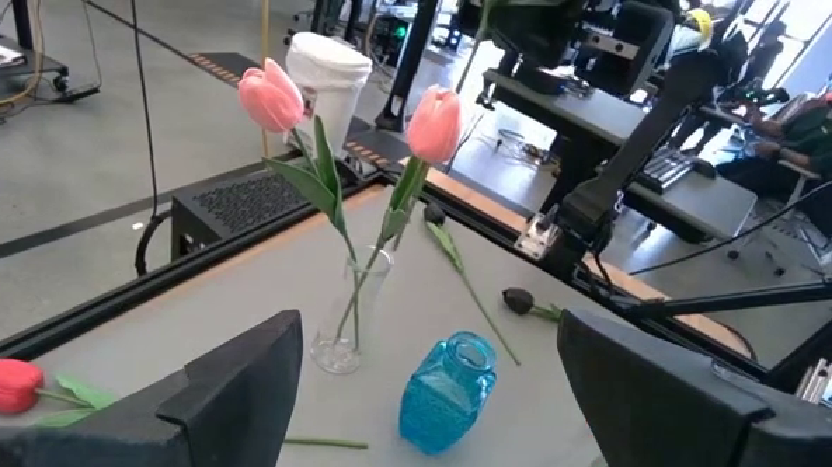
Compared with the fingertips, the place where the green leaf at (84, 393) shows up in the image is lower.
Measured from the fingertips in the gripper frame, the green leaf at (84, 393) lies 10.5 in left, 7.2 in down and 8.7 in forward.
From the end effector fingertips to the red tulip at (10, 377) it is 16.1 in.
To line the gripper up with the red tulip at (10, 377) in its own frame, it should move 12.3 in left and 6.2 in down.
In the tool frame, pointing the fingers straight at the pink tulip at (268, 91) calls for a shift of 3.3 in left and 2.2 in up.
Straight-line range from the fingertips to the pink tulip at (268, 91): 8.7 in.
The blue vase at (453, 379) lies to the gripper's right.
